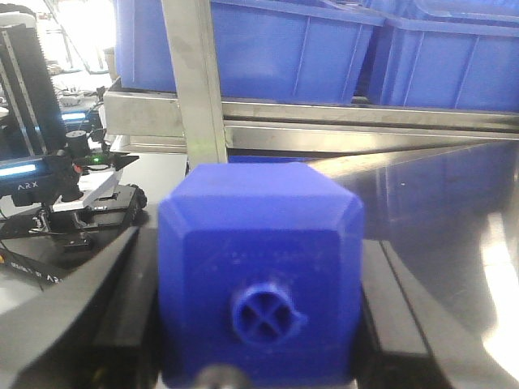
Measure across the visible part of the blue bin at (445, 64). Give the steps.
Physical size ≈ 14.7 cm
Endpoints: (443, 107), (447, 23)
Apparent size = sqrt((447 - 443)^2 + (107 - 23)^2) = 84 px
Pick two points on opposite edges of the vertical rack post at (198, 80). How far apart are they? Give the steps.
Physical size ≈ 6.2 cm
Endpoints: (176, 84), (218, 78)
Apparent size = sqrt((218 - 176)^2 + (84 - 78)^2) = 42 px
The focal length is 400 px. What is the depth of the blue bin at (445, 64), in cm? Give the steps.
Depth = focal length * physical size / apparent size = 400 * 14.7 / 84 = 70.0 cm
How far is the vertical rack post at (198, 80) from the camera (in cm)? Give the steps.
Depth = focal length * physical size / apparent size = 400 * 6.2 / 42 = 59.0 cm
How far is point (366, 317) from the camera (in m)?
0.084
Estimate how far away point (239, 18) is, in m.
0.665
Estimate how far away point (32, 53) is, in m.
1.111
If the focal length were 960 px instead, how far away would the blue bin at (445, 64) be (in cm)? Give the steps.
Depth = focal length * physical size / apparent size = 960 * 14.7 / 84 = 168.0 cm
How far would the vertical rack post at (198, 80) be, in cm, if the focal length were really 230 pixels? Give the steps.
Depth = focal length * physical size / apparent size = 230 * 6.2 / 42 = 34.0 cm
